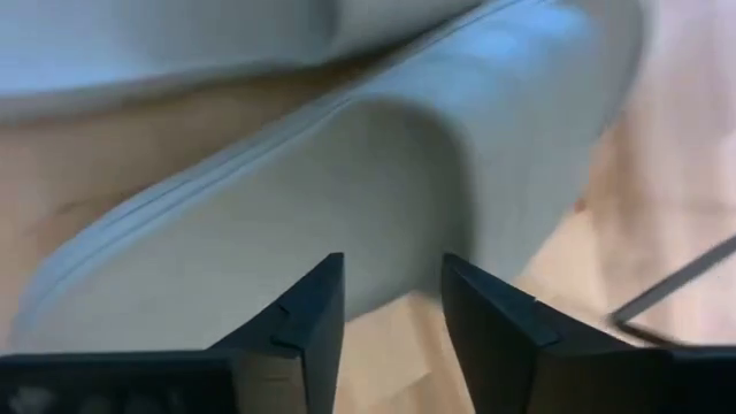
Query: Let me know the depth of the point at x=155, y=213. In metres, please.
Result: It's roughly 0.141 metres from the lens.
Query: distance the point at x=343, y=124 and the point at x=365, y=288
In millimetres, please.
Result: Estimated: 77 millimetres.
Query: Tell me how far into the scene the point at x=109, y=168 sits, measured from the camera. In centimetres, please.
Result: The point at x=109, y=168 sits about 14.4 centimetres away.
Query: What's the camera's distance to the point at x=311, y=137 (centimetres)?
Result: Looks like 15.8 centimetres.
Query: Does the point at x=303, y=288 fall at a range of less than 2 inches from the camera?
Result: No
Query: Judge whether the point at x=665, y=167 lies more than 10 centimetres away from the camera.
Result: Yes
